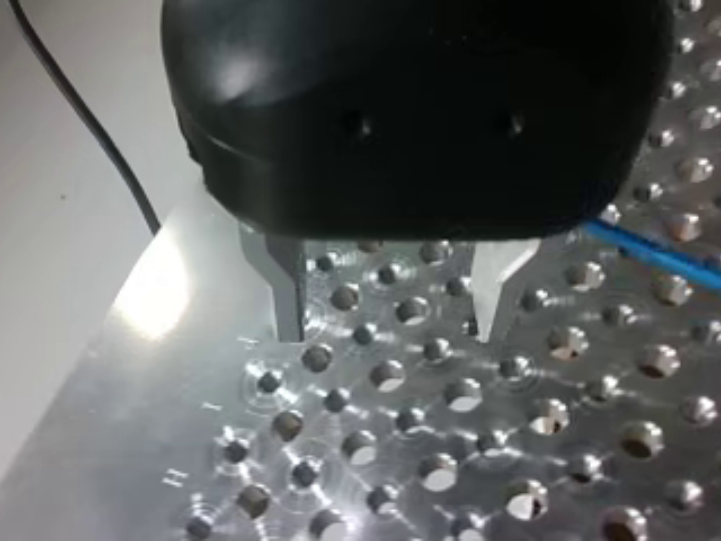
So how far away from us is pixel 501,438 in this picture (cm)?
16.0 centimeters.
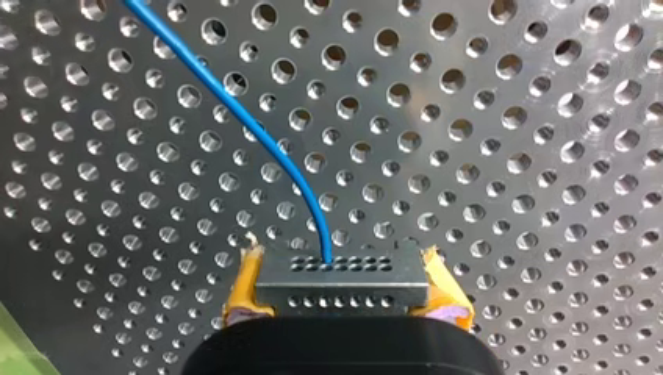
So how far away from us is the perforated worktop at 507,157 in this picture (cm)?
19.2 centimeters.
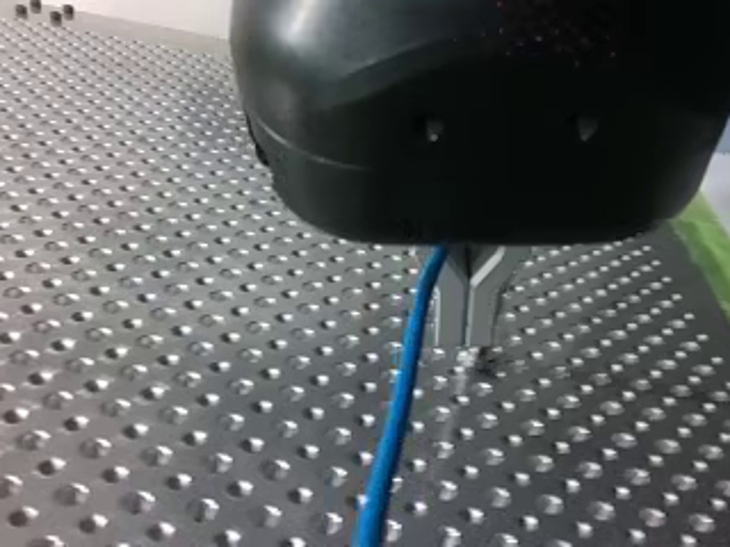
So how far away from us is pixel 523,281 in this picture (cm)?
38.5 centimeters.
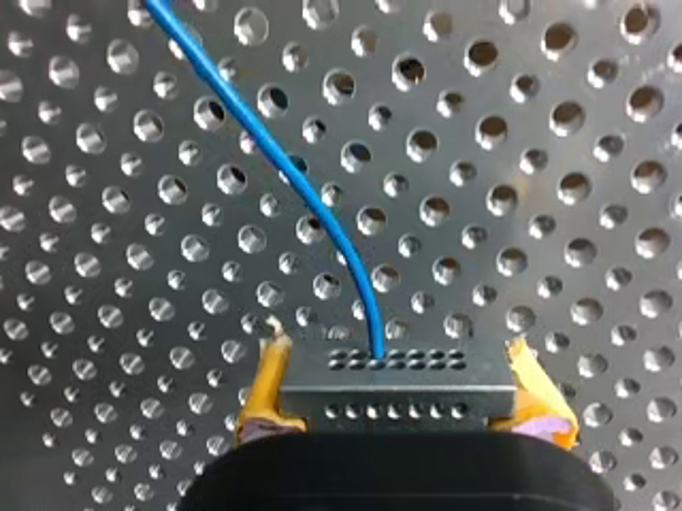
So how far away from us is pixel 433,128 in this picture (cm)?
18.3 centimeters.
